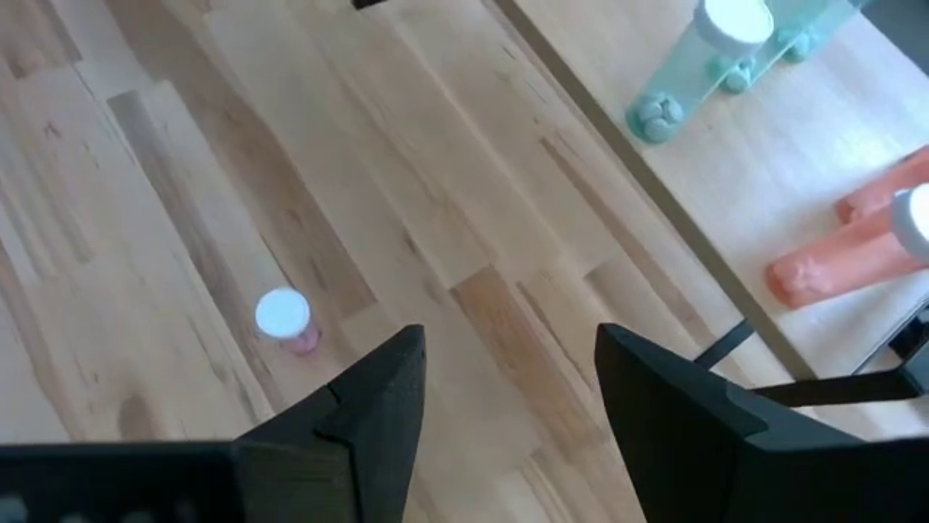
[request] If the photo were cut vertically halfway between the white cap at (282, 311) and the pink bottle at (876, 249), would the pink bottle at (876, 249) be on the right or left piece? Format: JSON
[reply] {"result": "right"}
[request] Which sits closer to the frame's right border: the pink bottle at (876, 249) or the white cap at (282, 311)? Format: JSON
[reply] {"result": "the pink bottle"}
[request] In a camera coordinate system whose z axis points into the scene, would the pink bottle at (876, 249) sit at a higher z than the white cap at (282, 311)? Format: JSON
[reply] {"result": "no"}
